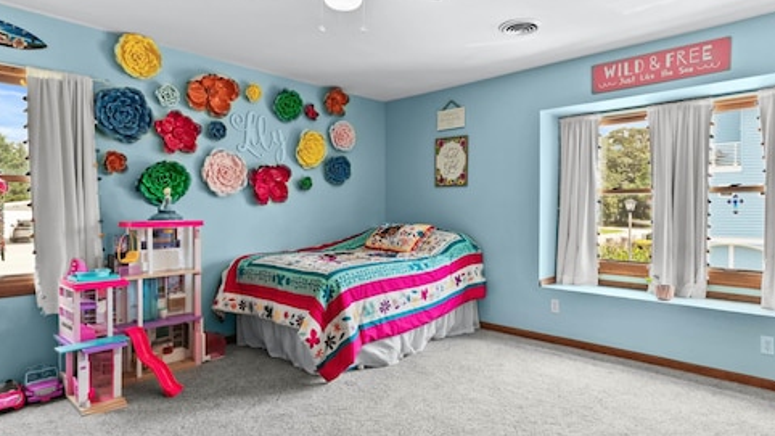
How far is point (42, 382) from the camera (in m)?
2.898
